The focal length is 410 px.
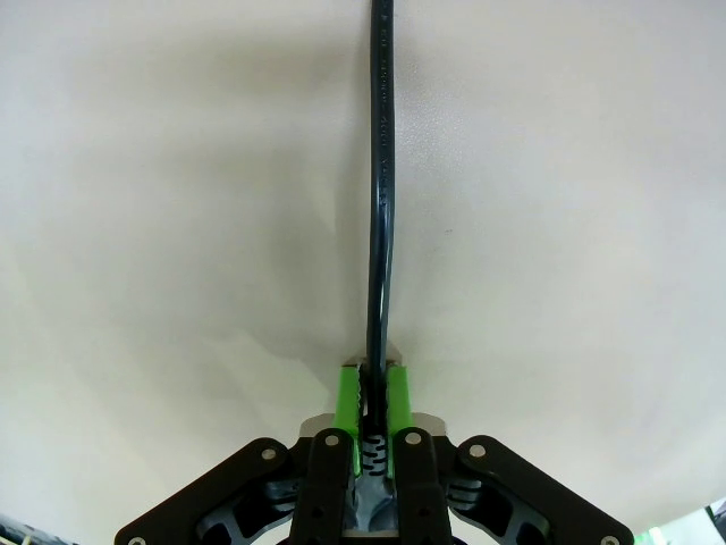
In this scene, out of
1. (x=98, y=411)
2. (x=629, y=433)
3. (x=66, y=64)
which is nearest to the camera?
(x=66, y=64)

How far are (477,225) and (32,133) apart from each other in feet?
0.535

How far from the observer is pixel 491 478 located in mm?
87

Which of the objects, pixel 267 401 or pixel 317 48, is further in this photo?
pixel 267 401

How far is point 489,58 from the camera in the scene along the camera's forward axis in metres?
0.112

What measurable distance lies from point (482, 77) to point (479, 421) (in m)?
0.140

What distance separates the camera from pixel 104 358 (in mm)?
145

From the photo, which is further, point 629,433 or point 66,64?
point 629,433

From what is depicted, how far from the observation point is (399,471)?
88 mm

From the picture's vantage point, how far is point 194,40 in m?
0.103

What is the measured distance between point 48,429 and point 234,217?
162mm

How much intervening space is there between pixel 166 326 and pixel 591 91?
0.175 m

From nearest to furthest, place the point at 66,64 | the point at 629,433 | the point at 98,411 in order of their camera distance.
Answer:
the point at 66,64
the point at 98,411
the point at 629,433

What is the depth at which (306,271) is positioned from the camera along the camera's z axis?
13.7 centimetres

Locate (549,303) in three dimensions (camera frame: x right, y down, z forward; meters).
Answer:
(0.073, 0.009, 0.150)

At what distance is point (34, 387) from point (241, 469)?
14.3 cm

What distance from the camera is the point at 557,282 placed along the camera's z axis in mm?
146

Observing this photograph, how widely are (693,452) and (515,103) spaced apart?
292 mm

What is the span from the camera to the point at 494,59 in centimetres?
11.2

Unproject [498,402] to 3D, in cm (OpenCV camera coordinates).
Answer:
(5.9, 5.3, 16.8)

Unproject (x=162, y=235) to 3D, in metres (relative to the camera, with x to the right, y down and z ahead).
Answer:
(-0.068, -0.015, 0.127)

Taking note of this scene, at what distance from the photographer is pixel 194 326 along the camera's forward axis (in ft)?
0.466

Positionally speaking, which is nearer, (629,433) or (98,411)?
(98,411)
